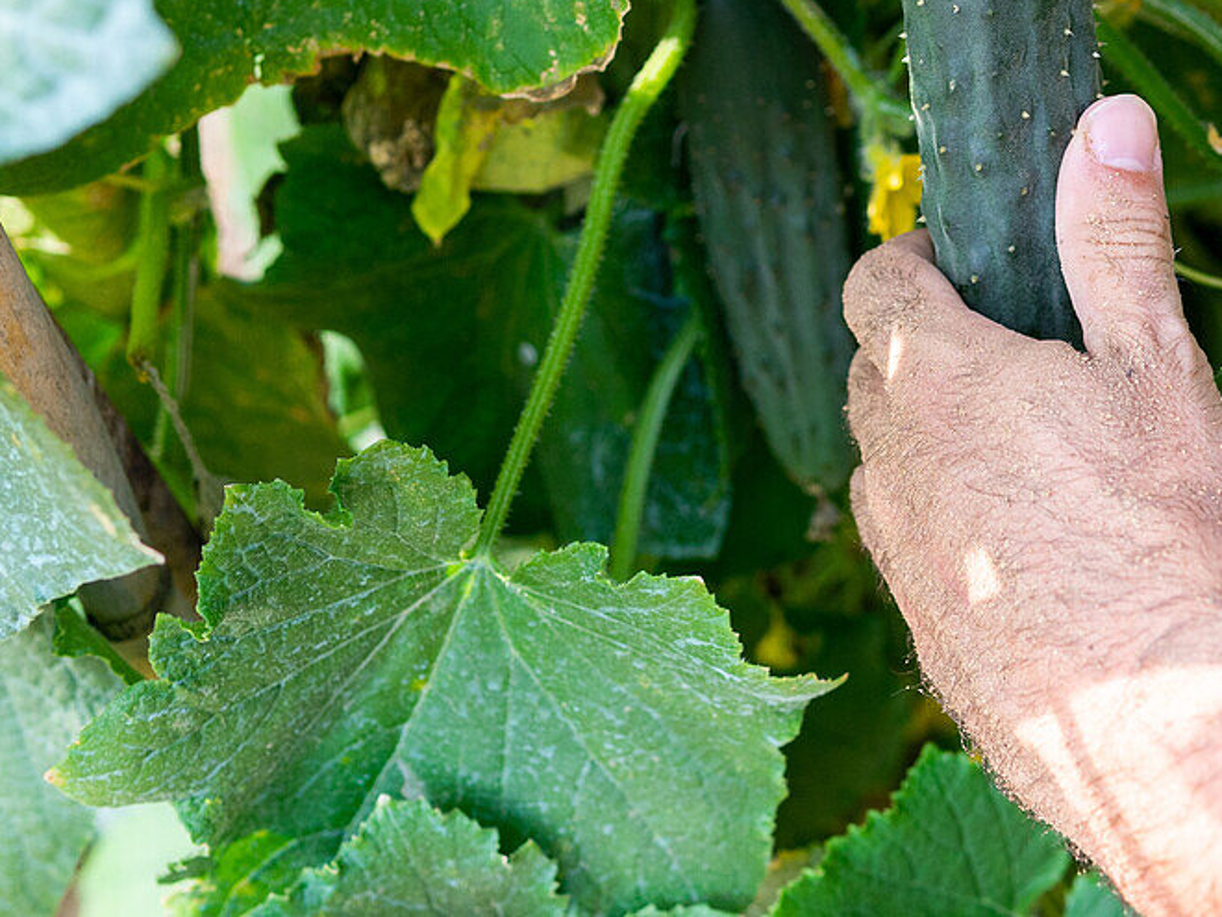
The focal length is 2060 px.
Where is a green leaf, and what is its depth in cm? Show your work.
Pixel: (450, 695)
Opposite edges: (150, 647), (774, 751)
Span in pixels = √((774 - 150)² + (751 - 647)²) = 633 px
True span ≈ 16.1 cm
Depth = focal length × true span / span in pixels = 2060 × 16.1 / 633 = 52.4 cm
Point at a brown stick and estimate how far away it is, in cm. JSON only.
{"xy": [50, 389], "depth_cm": 52.2}
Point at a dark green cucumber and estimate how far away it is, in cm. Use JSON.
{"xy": [995, 41], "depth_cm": 50.1}
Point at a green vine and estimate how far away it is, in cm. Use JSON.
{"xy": [589, 241], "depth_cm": 56.3}
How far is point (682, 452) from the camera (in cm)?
72.0
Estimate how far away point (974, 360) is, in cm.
50.9
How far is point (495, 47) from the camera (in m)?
0.520
